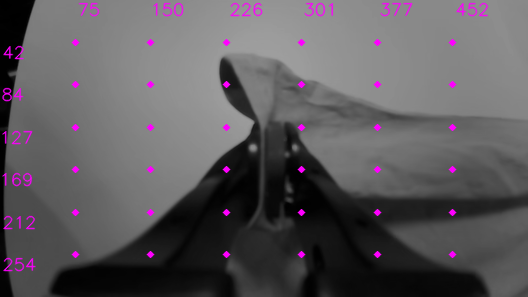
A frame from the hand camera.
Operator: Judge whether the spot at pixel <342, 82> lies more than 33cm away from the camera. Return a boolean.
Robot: False
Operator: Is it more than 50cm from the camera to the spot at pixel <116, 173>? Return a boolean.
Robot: False
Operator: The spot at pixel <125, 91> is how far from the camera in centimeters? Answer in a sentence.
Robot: The spot at pixel <125, 91> lies at roughly 21.3cm from the camera.
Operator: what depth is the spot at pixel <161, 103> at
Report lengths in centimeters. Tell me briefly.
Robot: The scene depth at the spot at pixel <161, 103> is 21.0cm.
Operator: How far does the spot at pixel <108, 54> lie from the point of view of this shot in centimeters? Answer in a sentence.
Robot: The camera is separated from the spot at pixel <108, 54> by 22.0cm.
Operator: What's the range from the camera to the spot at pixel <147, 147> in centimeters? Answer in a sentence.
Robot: The z-distance from the camera to the spot at pixel <147, 147> is 20.4cm.
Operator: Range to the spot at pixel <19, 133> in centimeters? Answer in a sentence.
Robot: From the viewpoint of this photo, the spot at pixel <19, 133> is 21.0cm away.
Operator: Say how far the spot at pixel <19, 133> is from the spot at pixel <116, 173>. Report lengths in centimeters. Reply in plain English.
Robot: Straight-line distance, the spot at pixel <19, 133> to the spot at pixel <116, 173>: 10.9cm.
